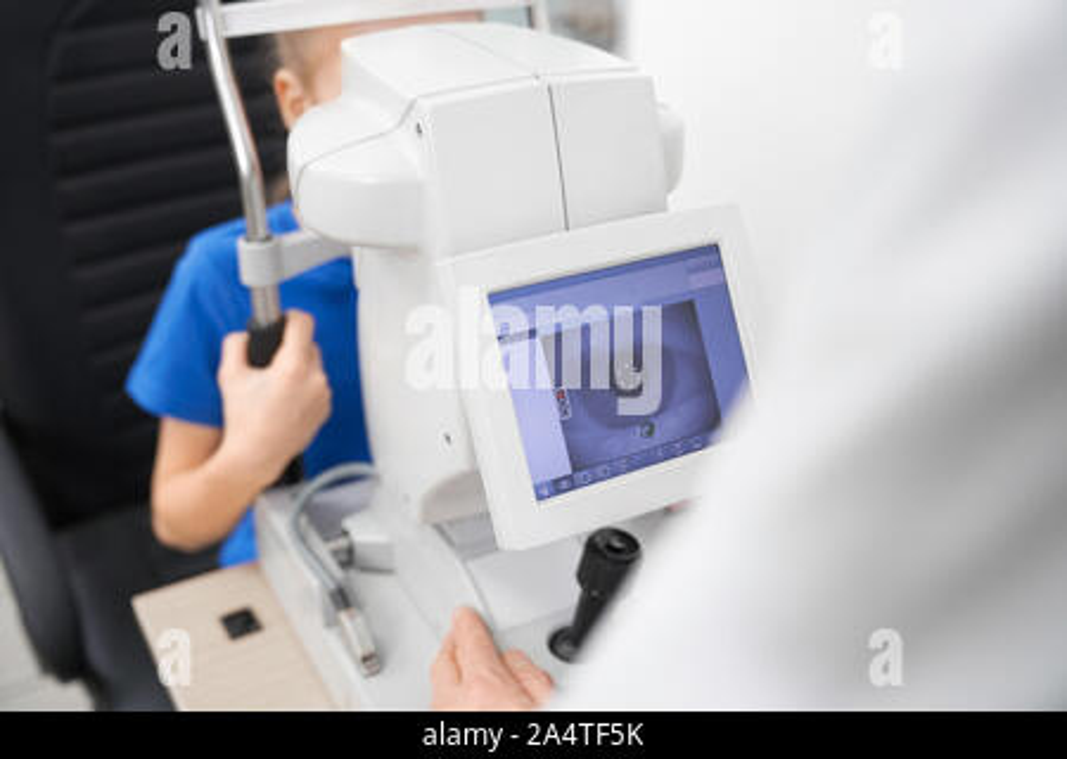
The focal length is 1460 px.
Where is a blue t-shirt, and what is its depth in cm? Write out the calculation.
Location: (221, 314)
Endpoints: (188, 247), (316, 470)
Span in the image = √((316 - 188)² + (470 - 247)²) = 257 px
True span ≈ 20.0 cm
Distance from the camera = focal length · true span / span in the image = 1460 · 20.0 / 257 = 113.6 cm
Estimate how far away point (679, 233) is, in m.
0.79
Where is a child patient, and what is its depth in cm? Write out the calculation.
Location: (216, 371)
Endpoints: (202, 546), (335, 29)
Span in the image = √((335 - 202)² + (546 - 29)²) = 534 px
True span ≈ 40.9 cm
Distance from the camera = focal length · true span / span in the image = 1460 · 40.9 / 534 = 111.8 cm
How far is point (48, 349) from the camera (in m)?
1.31
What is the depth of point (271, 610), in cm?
104.5
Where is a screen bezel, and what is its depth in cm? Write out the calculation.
Location: (499, 399)
Endpoints: (513, 549), (641, 217)
Span in the image = √((641 - 513)² + (549 - 217)²) = 356 px
True span ≈ 18.6 cm
Distance from the camera = focal length · true span / span in the image = 1460 · 18.6 / 356 = 76.3 cm
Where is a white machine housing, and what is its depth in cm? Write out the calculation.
Location: (432, 238)
Endpoints: (418, 708), (518, 29)
Span in the image = √((518 - 418)² + (708 - 29)²) = 686 px
True span ≈ 36.9 cm
Distance from the camera = focal length · true span / span in the image = 1460 · 36.9 / 686 = 78.5 cm
